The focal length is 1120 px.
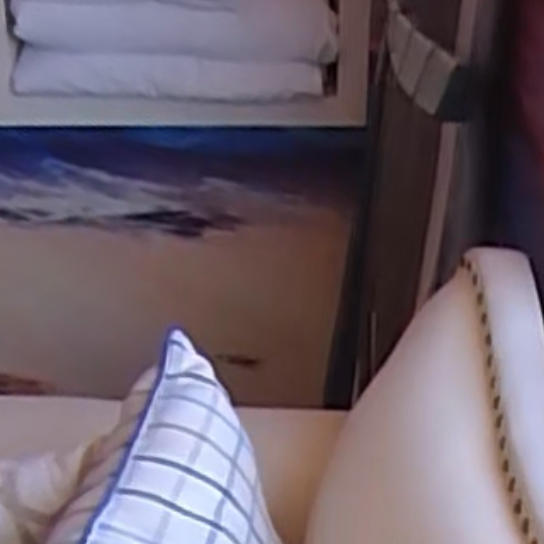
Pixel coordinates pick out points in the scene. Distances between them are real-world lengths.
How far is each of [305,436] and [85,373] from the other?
0.683 metres

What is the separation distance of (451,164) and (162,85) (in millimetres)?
479

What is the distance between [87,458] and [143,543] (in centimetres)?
14.5

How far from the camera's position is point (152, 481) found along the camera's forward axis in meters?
0.935

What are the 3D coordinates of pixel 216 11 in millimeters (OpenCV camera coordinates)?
(-83, -389, 1716)

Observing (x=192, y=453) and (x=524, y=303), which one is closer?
(x=192, y=453)

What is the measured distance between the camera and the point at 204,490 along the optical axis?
945 millimetres

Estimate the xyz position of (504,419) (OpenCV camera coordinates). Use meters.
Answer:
(0.208, 0.132, 0.990)

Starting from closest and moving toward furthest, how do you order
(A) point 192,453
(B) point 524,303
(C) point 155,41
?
(A) point 192,453, (B) point 524,303, (C) point 155,41

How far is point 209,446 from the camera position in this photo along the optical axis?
0.980 m

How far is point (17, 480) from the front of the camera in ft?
3.364

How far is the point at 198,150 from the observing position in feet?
6.004

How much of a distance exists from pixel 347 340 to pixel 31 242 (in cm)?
55.4

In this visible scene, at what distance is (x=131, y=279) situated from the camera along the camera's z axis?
6.218 feet

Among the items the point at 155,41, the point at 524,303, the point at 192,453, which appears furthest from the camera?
the point at 155,41

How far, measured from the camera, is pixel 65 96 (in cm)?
179.7

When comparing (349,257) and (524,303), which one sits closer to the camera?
(524,303)

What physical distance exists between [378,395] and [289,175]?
63.3 centimetres

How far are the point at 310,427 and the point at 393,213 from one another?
0.529 meters

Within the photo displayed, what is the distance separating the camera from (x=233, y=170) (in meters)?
1.838

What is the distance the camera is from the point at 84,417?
1324 millimetres

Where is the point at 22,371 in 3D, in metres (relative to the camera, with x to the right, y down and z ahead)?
(-0.429, 0.172, 1.927)

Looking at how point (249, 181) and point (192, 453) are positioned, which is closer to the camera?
point (192, 453)
